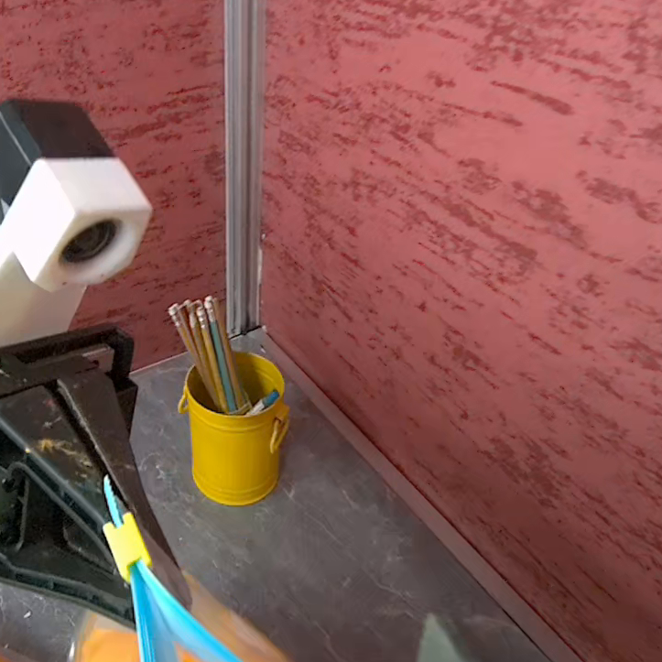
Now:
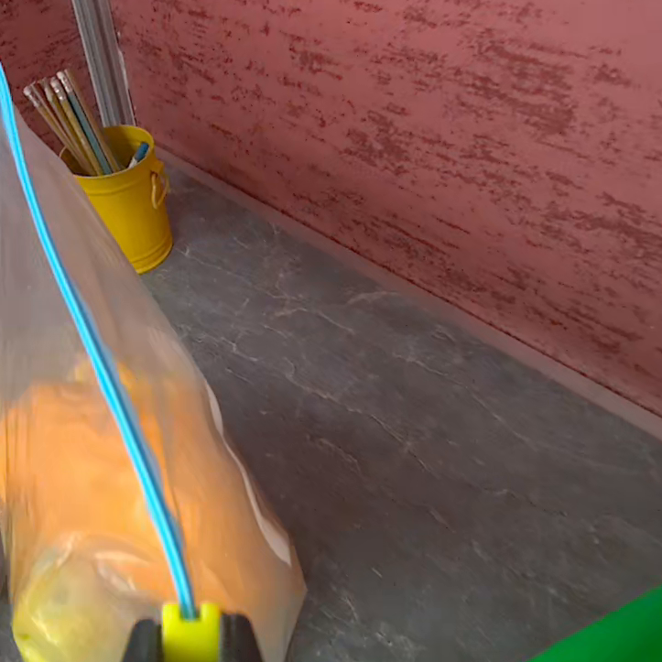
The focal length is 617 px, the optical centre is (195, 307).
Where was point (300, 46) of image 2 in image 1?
[457, 339]
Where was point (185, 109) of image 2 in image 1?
[315, 329]
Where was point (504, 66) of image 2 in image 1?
out of view
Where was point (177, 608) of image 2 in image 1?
moved
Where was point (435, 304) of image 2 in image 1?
[562, 658]
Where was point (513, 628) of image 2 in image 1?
out of view
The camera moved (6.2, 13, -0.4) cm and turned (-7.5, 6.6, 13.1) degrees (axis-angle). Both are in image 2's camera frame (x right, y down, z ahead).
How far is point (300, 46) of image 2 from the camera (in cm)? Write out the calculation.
Same point in image 1: (457, 339)
Lens distortion: small, but non-square pixels can throw off triangulation
Depth by eye ≈ 56.0 cm
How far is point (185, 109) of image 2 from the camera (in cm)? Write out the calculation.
Same point in image 1: (315, 329)
Lens distortion: small, but non-square pixels can throw off triangulation
Depth by eye ≈ 76.3 cm
